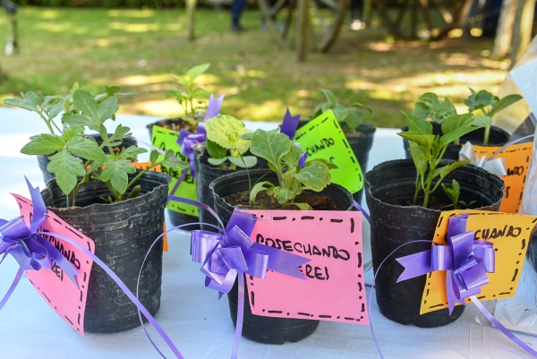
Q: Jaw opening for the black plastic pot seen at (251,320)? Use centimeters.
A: around 10.5 centimeters
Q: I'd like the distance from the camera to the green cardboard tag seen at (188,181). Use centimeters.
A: around 81.1 centimeters
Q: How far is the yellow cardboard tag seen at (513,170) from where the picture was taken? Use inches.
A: around 28.9 inches
